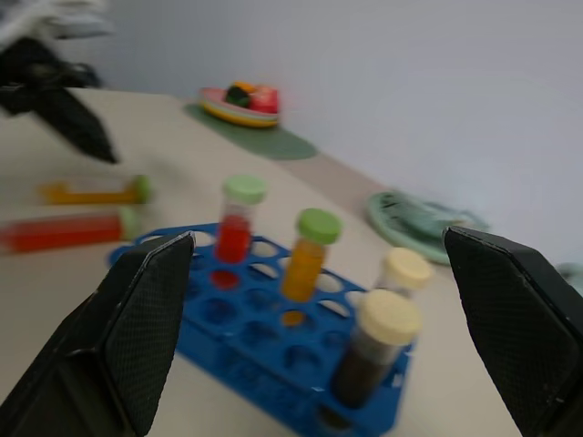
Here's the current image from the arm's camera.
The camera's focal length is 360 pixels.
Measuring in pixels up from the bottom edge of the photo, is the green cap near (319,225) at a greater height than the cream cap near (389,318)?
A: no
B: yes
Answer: B
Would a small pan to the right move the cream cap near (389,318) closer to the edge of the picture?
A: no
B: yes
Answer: A
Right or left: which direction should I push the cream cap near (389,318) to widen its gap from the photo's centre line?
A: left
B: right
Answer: B
